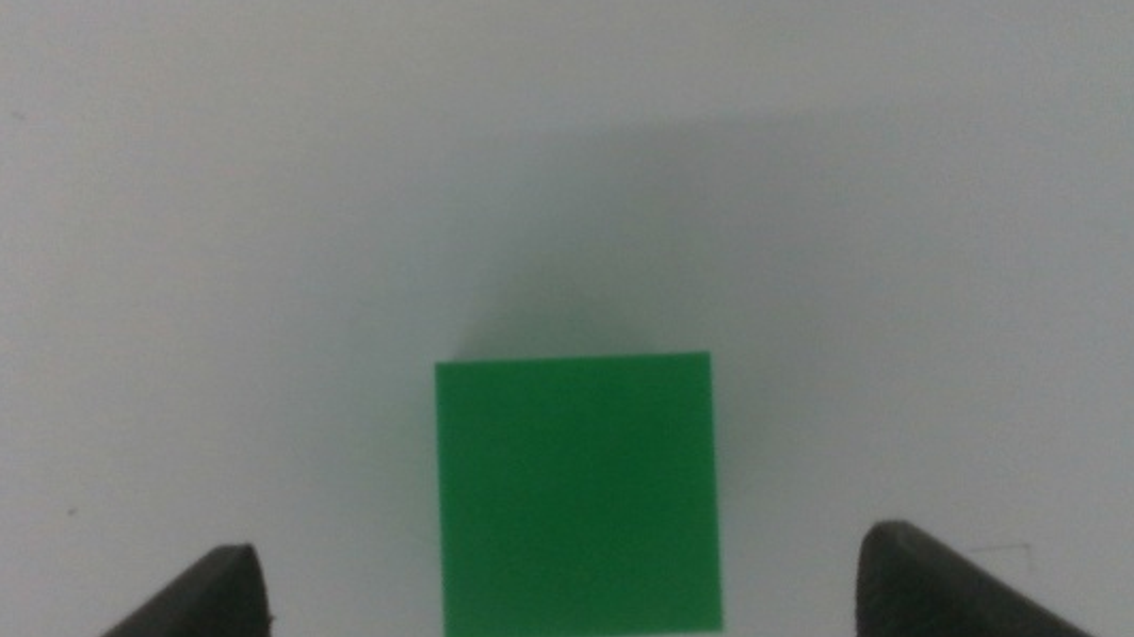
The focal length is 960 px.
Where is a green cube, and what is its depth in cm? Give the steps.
Pixel: (576, 467)
Endpoints: (571, 359), (584, 636)
Apparent span = sqrt((584 - 571)**2 + (636 - 359)**2) = 277 px
Physical span ~ 4.8 cm
Depth = focal length * physical span / apparent span = 960 * 4.8 / 277 = 16.6 cm
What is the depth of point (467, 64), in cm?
22.4
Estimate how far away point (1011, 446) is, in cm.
22.6
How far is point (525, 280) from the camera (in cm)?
22.1
